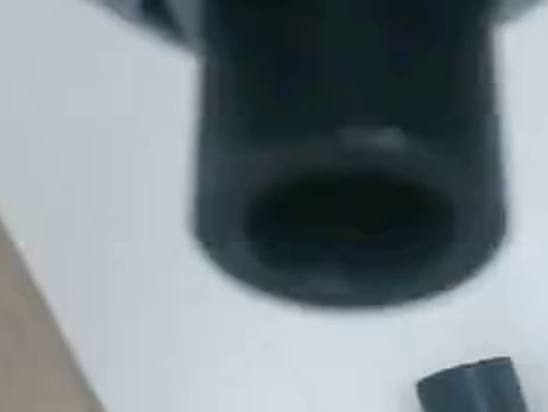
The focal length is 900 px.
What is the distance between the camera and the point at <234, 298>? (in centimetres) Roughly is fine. 33 centimeters
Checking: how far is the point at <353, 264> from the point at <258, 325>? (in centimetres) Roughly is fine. 22 centimeters
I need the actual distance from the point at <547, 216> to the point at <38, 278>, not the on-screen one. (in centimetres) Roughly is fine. 19 centimeters
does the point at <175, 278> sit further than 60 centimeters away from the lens no
